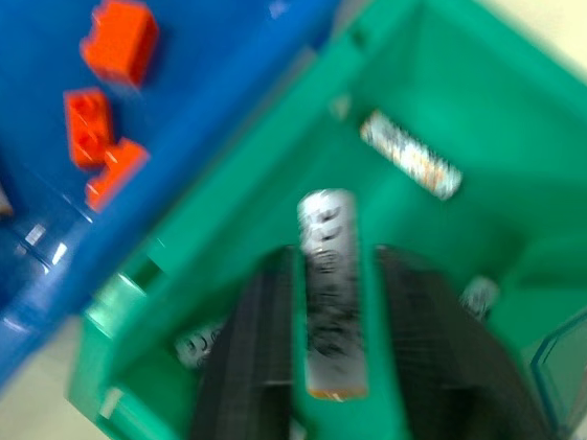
Tell me which of the spot at pixel (130,164) and the spot at pixel (324,226) is more distant from the lens.
the spot at pixel (130,164)

Tell me how far into the scene the spot at pixel (457,165) sits, measured from the camera. Round it.
19cm

From the camera's point of view, which is nearer: the battery at (328,285) or the spot at pixel (39,180)?
the battery at (328,285)

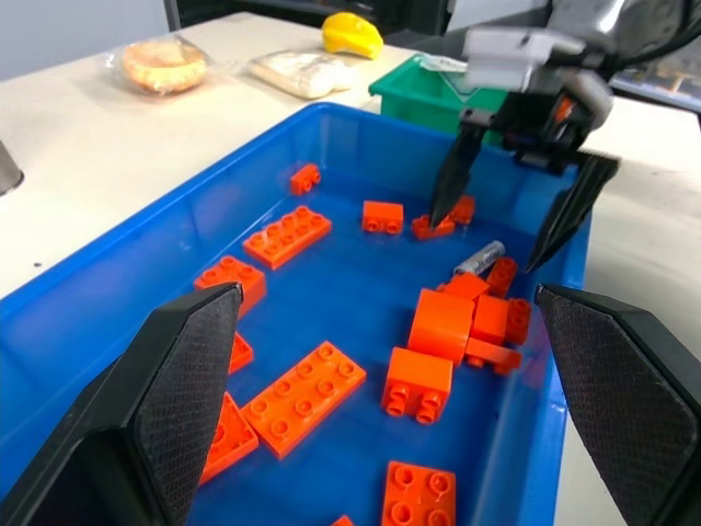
Tell me which of the battery at (479,256) and the spot at pixel (312,92) is more distant from the lens.
the spot at pixel (312,92)

Tell me how far into the scene the spot at pixel (197,464) sits, measured from the camera. Round it.
7cm

From the camera's point of view, which is nearer: the spot at pixel (551,335) or the spot at pixel (37,351)?
the spot at pixel (551,335)

